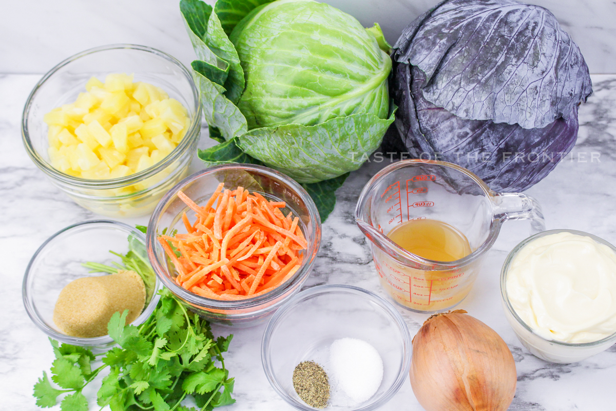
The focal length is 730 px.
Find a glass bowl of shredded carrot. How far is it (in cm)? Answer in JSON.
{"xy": [234, 241], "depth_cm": 48.2}
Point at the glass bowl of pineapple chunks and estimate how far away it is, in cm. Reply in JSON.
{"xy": [114, 127], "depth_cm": 52.2}
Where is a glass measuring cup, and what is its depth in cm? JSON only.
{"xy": [441, 206], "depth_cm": 51.6}
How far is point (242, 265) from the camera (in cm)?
48.0
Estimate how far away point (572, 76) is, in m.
0.488
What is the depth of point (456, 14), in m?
0.496
